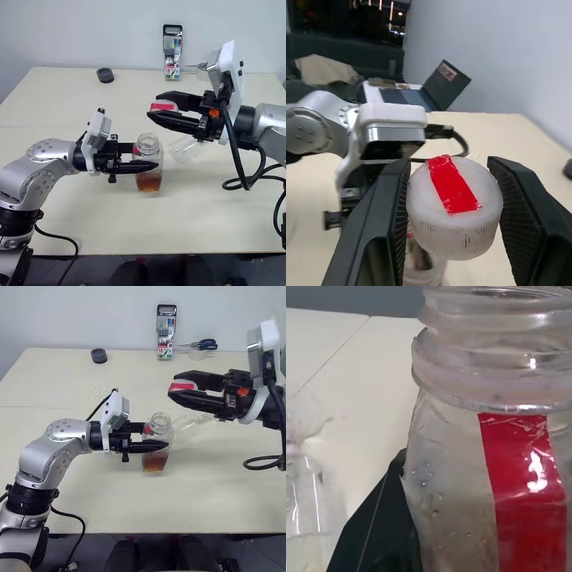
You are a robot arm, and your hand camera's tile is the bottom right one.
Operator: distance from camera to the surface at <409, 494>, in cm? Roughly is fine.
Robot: 7 centimeters
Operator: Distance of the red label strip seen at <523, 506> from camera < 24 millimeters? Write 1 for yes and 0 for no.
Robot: 0
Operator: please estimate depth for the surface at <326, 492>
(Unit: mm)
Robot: 301 millimeters
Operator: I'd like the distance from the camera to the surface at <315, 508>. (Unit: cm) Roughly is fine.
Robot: 29 centimeters
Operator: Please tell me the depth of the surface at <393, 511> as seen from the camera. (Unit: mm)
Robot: 68 millimeters
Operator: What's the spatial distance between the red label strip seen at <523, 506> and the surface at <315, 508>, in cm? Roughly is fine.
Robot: 26 centimeters
